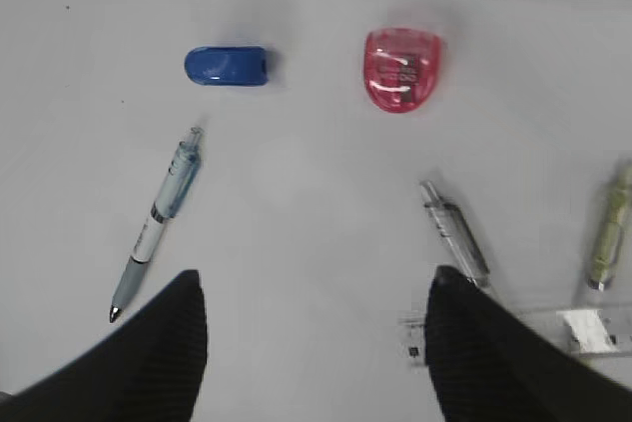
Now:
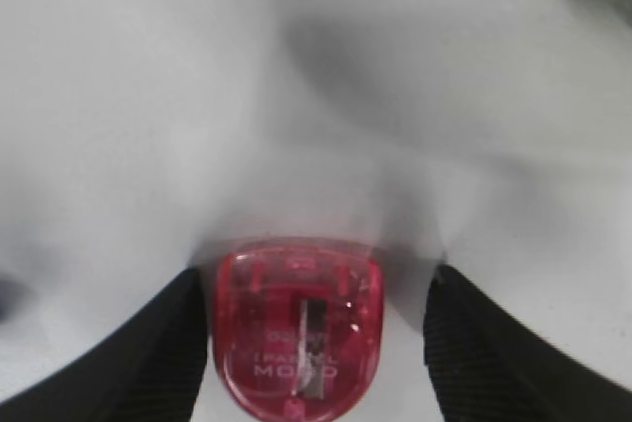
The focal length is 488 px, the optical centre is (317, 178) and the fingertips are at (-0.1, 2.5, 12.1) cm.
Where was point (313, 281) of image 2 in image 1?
[409, 41]
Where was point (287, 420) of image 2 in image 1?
[392, 107]
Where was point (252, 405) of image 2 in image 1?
[377, 95]
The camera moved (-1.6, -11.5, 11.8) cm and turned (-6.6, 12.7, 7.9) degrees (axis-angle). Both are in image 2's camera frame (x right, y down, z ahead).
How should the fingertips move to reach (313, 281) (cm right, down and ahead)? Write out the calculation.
In image 1: (409, 41)
Lens distortion: small
With the camera's turn undone = (409, 41) rotated by (6.6, -12.7, -7.9) degrees = (277, -24)
Disparity in y = -24 − 281 = -305 px
Pixels from centre = -24 − 178 = -202 px
Depth = (focal length × move down − pixels from centre × move ahead) ÷ disparity = (488 × (-11.5) − (-202) × 11.8) ÷ (-305) = (-5612 − (-2383.6)) ÷ (-305) = -3228.4 ÷ (-305) = 10.6 cm
Right of the camera = (x − centre x) × depth ÷ focal length = (313 − 317) × 10.6 ÷ 488 = -0.1 cm
Down from the camera = (y − centre y) × depth ÷ focal length = (281 − 178) × 10.6 ÷ 488 = 2.2 cm
Offset = (right, down, depth) − fingertips = (-0.1, 2.2, 10.6) − (-0.1, 2.5, 12.1) = (0.0, -0.3, -1.5) cm
Between the fingers? yes
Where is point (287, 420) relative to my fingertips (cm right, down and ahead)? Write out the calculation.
In image 1: (392, 107)
Lens distortion: small
With the camera's turn undone = (392, 107) rotated by (6.6, -12.7, -7.9) degrees = (269, 47)
Disparity in y = 47 − 420 = -373 px
Pixels from centre = 47 − 178 = -131 px
Depth = (focal length × move down − pixels from centre × move ahead) ÷ disparity = (488 × (-11.5) − (-131) × 11.8) ÷ (-373) = (-5612 − (-1545.8)) ÷ (-373) = -4066.2 ÷ (-373) = 10.9 cm
Right of the camera = (x − centre x) × depth ÷ focal length = (287 − 317) × 10.9 ÷ 488 = -0.7 cm
Down from the camera = (y − centre y) × depth ÷ focal length = (420 − 178) × 10.9 ÷ 488 = 5.4 cm
Offset = (right, down, depth) − fingertips = (-0.7, 5.4, 10.9) − (-0.1, 2.5, 12.1) = (-0.6, 2.9, -1.2) cm
Between the fingers? no
